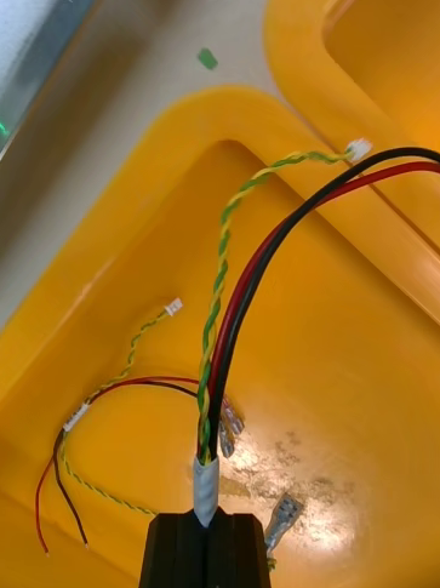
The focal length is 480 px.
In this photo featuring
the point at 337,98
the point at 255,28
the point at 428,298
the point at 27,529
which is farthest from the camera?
the point at 27,529

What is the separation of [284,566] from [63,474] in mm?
150

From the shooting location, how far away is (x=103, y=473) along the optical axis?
281 millimetres

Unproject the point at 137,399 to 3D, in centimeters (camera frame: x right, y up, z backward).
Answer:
(-4.4, -5.7, -25.6)

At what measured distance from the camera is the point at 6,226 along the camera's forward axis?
224 millimetres

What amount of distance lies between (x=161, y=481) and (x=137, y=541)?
0.189ft

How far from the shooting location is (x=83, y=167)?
0.209 metres

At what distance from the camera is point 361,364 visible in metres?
0.235

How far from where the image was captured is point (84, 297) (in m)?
0.161

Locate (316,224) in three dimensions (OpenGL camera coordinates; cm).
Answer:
(4.2, 3.0, -20.8)

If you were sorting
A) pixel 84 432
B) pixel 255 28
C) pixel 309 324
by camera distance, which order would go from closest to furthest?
pixel 255 28 < pixel 309 324 < pixel 84 432

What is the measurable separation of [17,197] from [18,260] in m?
0.032

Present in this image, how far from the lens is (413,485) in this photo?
0.264m

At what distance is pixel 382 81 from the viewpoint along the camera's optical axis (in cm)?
18.2

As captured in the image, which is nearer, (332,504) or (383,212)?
(383,212)

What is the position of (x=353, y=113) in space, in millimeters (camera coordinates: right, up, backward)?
(35, 48, -128)

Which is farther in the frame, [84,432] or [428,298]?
[84,432]

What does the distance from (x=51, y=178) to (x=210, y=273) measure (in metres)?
0.083

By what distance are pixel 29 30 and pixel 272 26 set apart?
0.111 meters

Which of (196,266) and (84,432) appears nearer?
(196,266)

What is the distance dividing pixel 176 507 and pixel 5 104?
0.772ft

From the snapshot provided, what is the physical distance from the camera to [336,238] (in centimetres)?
21.0

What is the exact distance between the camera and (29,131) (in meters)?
0.204
